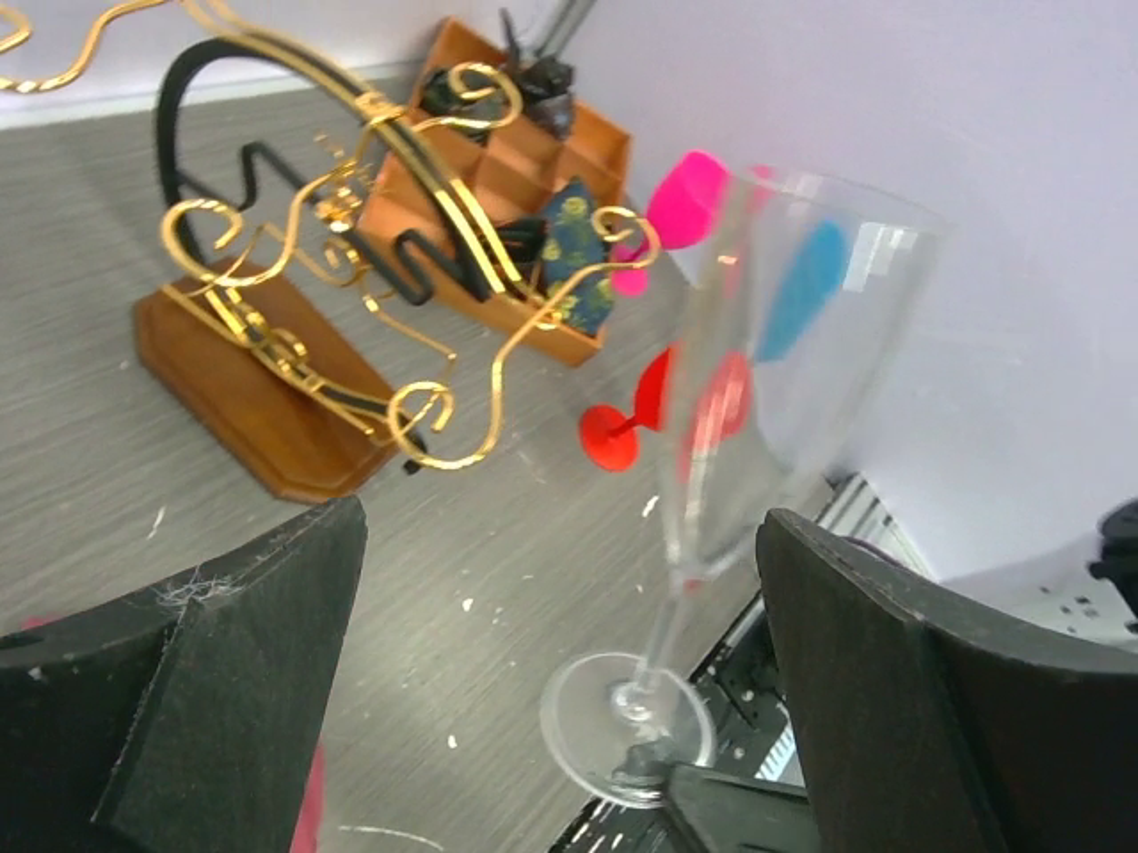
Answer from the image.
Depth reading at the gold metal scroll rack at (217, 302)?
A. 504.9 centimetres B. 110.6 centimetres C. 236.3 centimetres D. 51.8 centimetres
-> D
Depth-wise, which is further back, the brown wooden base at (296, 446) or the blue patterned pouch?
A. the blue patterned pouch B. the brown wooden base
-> A
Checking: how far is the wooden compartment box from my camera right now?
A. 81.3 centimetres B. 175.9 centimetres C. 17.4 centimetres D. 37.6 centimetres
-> A
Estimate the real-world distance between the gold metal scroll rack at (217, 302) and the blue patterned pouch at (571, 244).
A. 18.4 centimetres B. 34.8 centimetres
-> B
